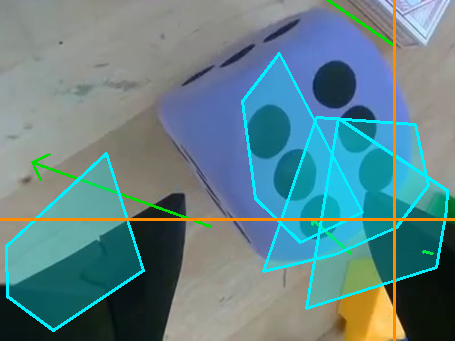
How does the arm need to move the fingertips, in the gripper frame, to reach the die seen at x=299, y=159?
0.4 inches to the right, 0.2 inches up, 0.8 inches forward.

